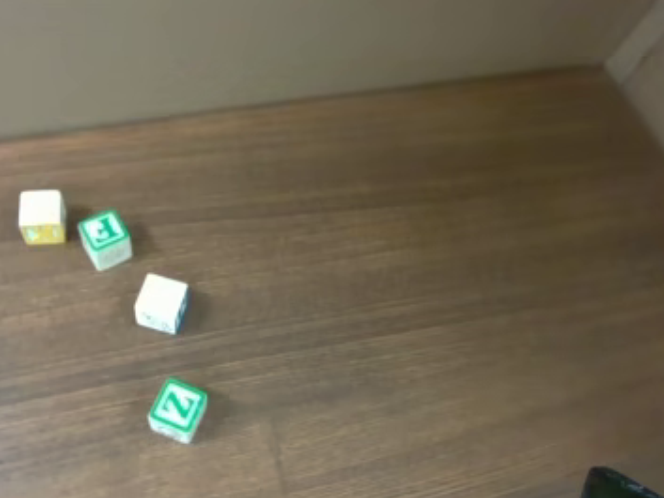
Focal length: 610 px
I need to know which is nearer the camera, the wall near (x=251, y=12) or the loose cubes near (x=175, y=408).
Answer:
loose cubes
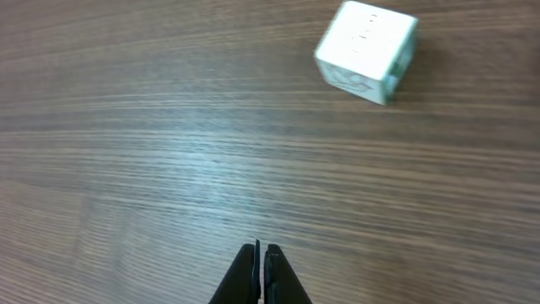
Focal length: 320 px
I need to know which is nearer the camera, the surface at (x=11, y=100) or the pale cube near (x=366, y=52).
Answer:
pale cube near (x=366, y=52)
